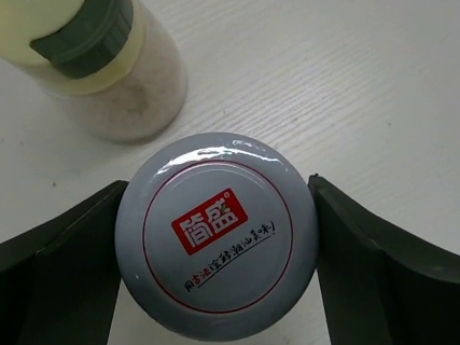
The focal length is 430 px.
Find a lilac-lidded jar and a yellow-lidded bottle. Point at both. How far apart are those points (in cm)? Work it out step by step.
Lilac-lidded jar: pixel (218, 244), depth: about 11.4 cm
Yellow-lidded bottle: pixel (82, 33), depth: about 12.2 cm
Offset in the image plane: about 7.1 cm
Depth offset = 12.2 - 11.4 = 0.8 cm
Straight-line distance = sqrt(offset in the image plane^2 + depth offset^2) = sqrt(7.1^2 + 0.8^2) = 7.1 cm
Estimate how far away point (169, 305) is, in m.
0.113
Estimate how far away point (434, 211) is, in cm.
21.9
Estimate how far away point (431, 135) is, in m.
0.226
